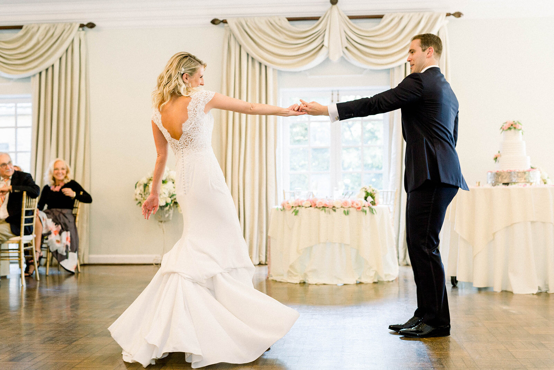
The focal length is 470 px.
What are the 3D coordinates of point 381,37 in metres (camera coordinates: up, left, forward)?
(1.98, -1.40, 6.35)

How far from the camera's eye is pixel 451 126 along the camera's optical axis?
9.88ft

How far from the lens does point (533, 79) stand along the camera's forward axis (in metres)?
6.42

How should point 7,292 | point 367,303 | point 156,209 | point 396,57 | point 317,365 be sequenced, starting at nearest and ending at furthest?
point 317,365 → point 156,209 → point 367,303 → point 7,292 → point 396,57

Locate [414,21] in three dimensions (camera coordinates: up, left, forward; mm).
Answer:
(2189, -1848, 6348)

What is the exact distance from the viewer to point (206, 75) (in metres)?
6.76

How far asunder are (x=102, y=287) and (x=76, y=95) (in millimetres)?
3164

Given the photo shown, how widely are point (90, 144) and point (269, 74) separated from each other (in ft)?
9.07

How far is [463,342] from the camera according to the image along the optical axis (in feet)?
9.45

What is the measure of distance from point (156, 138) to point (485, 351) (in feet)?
7.49

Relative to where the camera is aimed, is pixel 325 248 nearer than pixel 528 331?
No

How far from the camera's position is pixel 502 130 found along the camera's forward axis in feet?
16.4

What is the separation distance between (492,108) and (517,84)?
1.51ft

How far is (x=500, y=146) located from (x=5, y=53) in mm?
6686

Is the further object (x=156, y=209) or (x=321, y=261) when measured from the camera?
(x=321, y=261)

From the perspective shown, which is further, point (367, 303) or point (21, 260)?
point (21, 260)

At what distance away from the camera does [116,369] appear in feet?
8.13

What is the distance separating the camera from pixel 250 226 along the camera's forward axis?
21.5ft

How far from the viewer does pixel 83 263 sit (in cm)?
672

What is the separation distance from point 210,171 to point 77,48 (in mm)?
5146

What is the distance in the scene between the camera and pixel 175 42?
6.82 metres

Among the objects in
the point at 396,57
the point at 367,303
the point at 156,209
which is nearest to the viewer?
the point at 156,209

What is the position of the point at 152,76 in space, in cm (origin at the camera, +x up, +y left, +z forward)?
(156, 179, 684)
